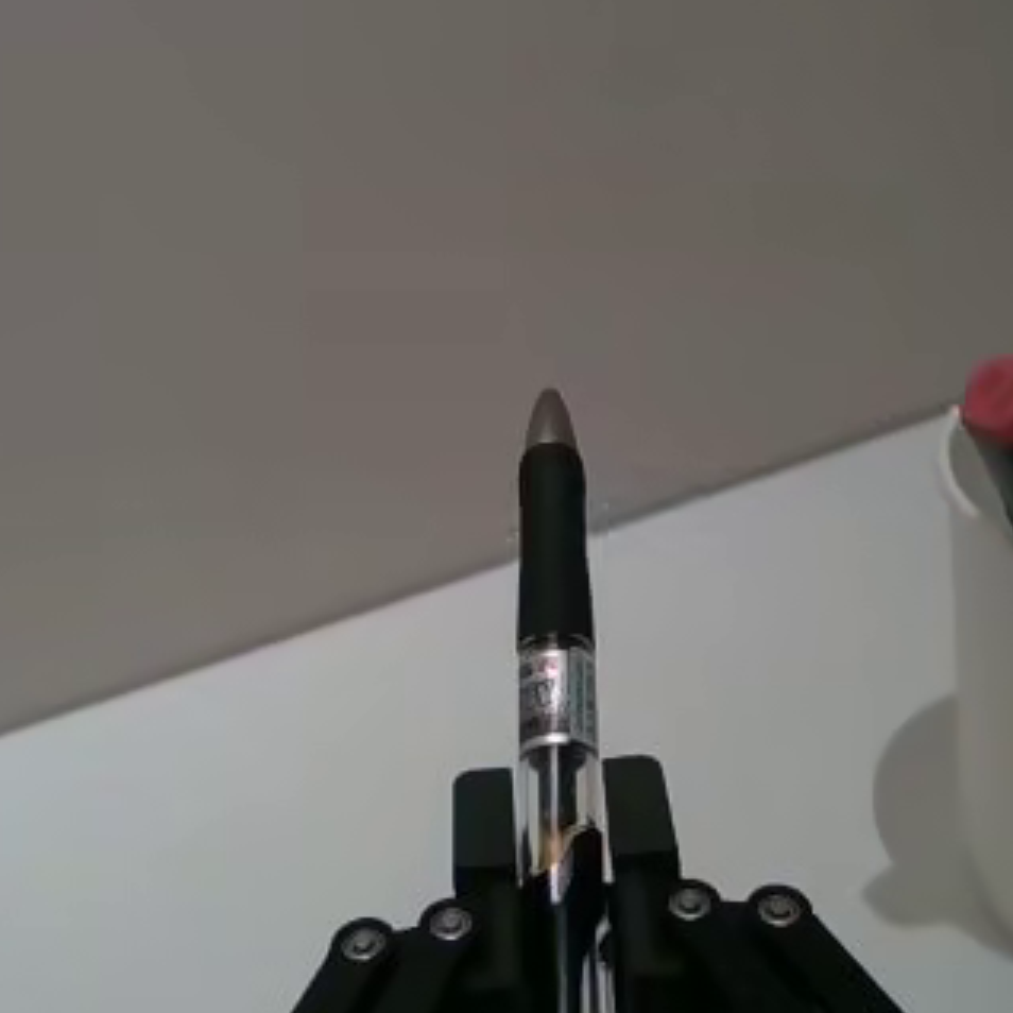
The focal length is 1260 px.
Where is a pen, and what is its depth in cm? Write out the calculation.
Position in the image: (552, 625)
Edges: (522, 725), (598, 723)
Apparent span = √((598 - 522)² + (725 - 723)²) = 76 px
Real span ≈ 1.1 cm
Depth = focal length × real span / apparent span = 1260 × 1.1 / 76 = 18.2 cm
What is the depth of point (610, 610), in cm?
37.8
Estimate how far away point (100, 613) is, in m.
0.35
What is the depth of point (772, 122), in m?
0.38
